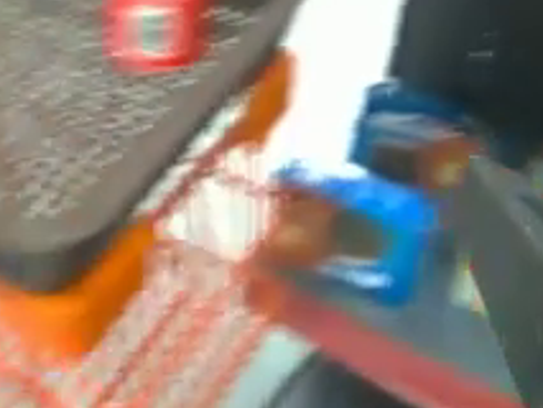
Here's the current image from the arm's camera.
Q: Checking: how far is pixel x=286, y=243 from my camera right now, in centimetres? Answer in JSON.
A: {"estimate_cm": 78.1}
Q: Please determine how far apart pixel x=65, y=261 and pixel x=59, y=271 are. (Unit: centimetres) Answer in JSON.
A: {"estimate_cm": 0.6}
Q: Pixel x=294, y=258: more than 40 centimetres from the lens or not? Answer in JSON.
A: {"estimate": true}
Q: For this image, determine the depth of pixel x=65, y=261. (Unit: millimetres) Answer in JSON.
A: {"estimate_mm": 356}
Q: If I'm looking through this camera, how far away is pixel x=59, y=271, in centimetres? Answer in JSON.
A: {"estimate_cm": 35.8}
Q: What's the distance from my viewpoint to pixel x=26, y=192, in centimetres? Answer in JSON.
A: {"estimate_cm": 45.7}
